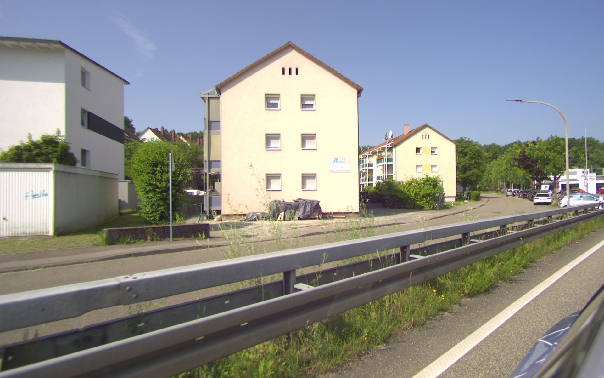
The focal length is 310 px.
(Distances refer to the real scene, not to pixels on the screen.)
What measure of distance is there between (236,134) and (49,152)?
1018 centimetres

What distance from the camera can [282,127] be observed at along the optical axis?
21.0 m

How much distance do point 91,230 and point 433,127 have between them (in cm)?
4634

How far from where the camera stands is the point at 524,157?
51268 mm

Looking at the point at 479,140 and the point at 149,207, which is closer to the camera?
the point at 149,207

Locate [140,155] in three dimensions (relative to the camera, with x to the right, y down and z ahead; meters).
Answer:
(-7.06, -1.28, 13.99)

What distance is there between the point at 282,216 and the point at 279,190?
2.27 metres

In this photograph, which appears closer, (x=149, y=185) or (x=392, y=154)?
(x=149, y=185)

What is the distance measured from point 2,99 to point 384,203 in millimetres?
30602

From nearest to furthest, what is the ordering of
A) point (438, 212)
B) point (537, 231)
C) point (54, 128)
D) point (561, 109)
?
1. point (537, 231)
2. point (561, 109)
3. point (54, 128)
4. point (438, 212)

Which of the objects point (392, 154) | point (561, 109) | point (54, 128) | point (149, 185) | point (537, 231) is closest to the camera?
point (537, 231)

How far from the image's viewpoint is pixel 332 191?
836 inches

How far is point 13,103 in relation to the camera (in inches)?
770

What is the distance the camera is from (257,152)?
20884 millimetres

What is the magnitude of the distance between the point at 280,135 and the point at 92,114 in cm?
1496

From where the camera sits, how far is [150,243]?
9985 mm

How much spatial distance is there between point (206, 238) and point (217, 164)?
11212 millimetres

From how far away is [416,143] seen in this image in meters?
48.1

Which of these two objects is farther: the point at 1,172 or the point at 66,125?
the point at 66,125

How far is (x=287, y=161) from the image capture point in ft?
68.9

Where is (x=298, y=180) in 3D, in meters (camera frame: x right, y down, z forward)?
(0.02, -0.35, 21.06)

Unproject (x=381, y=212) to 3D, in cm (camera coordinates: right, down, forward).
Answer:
(725, 222, 2707)

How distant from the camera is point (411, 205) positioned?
29.8 m
